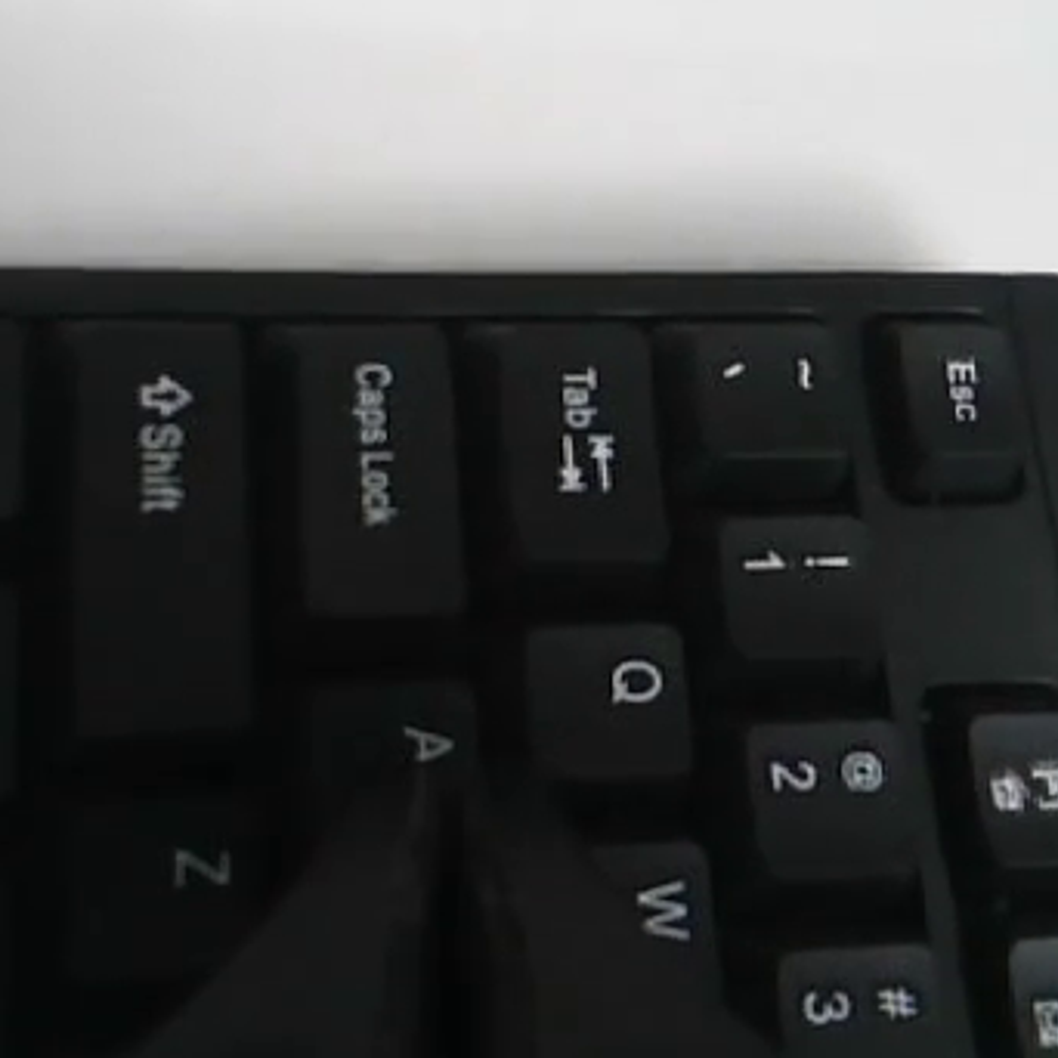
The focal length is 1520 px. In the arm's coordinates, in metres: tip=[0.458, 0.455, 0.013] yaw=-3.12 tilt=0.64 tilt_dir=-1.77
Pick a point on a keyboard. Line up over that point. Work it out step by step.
Keyboard: at (35, 589)
Where the gripper would land: (399, 951)
Offset right in the picture ≈ -0.034 m
Offset up in the picture ≈ 0.029 m
Picture right, in the arm's axes = (cos(yaw), sin(yaw)) = (cos(-3.12), sin(-3.12)) = (-1.000, -0.022)
Picture up, in the arm's axes = (-sin(yaw), cos(yaw)) = (0.022, -1.000)
Move = offset right × picture right + offset up × picture up = -0.034 × (-1.000, -0.022) + 0.029 × (0.022, -1.000) = (0.035, -0.028) m
Target = tip + move = (0.458, 0.455) + (0.035, -0.028) = (0.493, 0.427) m
Distance to move = √(0.035² + (-0.028)²) = 0.045 m
Lined up before moving (within 0.02 m)? 0.045 ≥ 0.02, so no
